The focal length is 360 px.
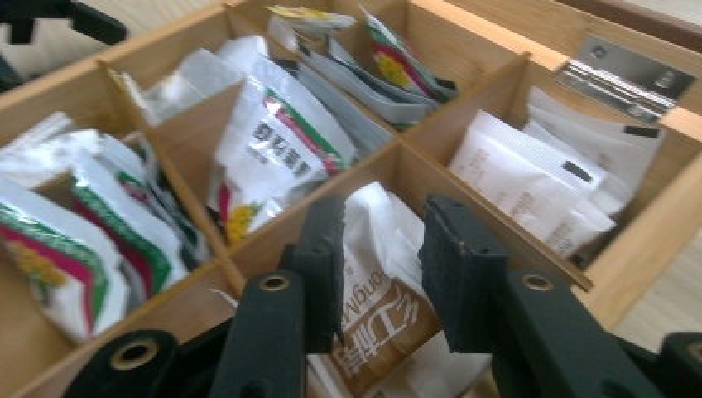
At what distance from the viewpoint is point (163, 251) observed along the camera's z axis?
0.115 metres

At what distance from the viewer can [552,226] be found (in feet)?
0.426

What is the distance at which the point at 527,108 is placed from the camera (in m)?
0.155

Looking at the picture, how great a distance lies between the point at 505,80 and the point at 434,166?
0.057 m

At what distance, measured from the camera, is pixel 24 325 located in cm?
12.1

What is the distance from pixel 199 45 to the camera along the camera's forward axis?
19.5 cm

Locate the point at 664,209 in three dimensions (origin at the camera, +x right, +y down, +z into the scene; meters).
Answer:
(0.089, 0.003, 0.101)

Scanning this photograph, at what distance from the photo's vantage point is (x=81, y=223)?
115 mm

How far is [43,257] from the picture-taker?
0.122 meters

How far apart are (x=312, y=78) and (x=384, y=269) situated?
86 millimetres

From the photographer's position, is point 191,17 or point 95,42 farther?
point 95,42

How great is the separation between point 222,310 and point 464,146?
109 mm

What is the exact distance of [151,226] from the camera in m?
0.116

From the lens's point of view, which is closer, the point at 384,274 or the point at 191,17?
the point at 384,274

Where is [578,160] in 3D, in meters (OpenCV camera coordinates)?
(0.090, -0.015, 0.141)

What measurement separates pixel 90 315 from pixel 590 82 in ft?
0.630

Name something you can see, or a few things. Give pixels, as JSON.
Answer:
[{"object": "brown band", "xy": [381, 315]}]
